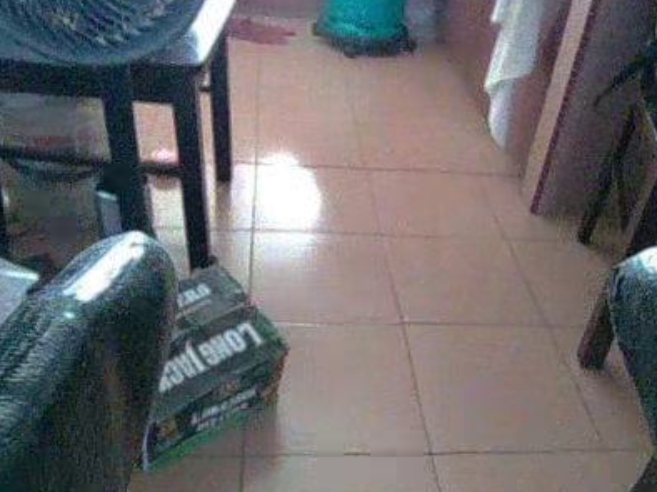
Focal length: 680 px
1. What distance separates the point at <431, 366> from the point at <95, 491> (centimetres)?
Approx. 106.6 centimetres.
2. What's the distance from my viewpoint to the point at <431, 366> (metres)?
Approx. 1.108 metres.
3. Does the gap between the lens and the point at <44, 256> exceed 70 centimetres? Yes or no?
Yes.
